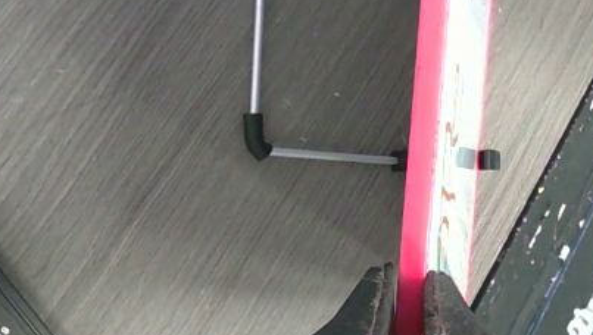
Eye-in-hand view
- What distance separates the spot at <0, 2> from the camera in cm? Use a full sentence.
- From the lens, the spot at <0, 2> is about 31 cm away.
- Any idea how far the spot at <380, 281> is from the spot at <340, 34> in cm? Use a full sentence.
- The vector from the spot at <380, 281> to the spot at <340, 34> has a length of 27 cm.
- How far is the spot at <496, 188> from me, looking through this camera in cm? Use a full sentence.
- From the viewpoint of this photo, the spot at <496, 188> is 44 cm away.
